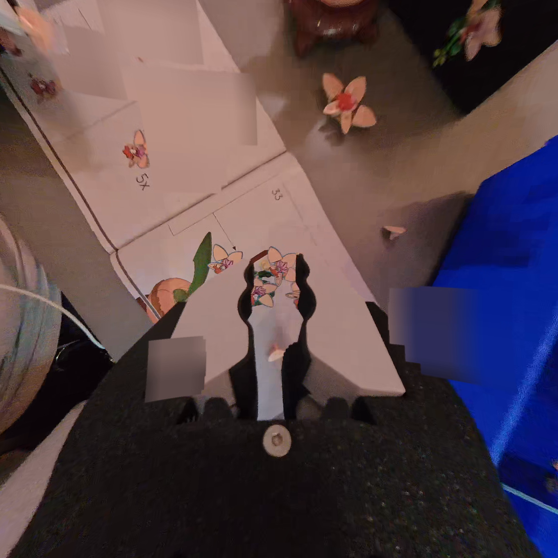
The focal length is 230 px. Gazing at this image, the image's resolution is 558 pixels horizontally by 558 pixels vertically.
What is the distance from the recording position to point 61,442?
0.200 meters

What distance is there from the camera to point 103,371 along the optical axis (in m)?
0.278

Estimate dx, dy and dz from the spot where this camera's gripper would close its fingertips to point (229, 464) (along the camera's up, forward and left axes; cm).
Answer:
(-4.7, -9.8, 0.8)

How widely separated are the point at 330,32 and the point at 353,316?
0.759 ft

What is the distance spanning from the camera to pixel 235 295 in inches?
3.80

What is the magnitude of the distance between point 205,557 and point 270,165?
22.0 centimetres

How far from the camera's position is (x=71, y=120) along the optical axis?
7.76 inches

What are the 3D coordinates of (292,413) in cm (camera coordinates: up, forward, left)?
(-11.8, 20.5, -1.2)

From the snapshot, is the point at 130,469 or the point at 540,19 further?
the point at 540,19

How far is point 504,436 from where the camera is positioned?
10.0cm

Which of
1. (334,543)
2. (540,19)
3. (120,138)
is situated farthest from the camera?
(120,138)

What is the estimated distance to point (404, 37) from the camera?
210 millimetres

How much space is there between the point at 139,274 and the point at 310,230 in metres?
0.153

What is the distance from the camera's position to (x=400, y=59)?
210 millimetres

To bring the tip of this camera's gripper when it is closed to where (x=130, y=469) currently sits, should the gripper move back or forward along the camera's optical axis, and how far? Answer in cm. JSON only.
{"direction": "back", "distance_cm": 9.8}

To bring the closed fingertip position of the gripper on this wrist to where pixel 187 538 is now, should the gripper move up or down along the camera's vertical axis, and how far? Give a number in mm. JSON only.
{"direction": "down", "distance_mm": 52}

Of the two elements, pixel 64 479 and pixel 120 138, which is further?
pixel 120 138

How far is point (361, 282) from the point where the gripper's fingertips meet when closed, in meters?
0.101

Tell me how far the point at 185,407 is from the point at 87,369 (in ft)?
0.956

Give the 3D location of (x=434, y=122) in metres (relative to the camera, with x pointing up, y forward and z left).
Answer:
(0.142, 0.211, -0.141)

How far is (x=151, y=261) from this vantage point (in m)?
0.200

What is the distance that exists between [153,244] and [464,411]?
21.8 centimetres

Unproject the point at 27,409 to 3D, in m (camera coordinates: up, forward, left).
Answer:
(-0.129, 0.233, 0.251)

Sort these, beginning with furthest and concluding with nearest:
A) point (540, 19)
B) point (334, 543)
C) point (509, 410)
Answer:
point (540, 19), point (509, 410), point (334, 543)

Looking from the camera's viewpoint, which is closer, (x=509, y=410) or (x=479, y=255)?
(x=509, y=410)

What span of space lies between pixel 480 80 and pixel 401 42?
78mm

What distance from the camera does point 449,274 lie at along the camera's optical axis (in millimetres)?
186
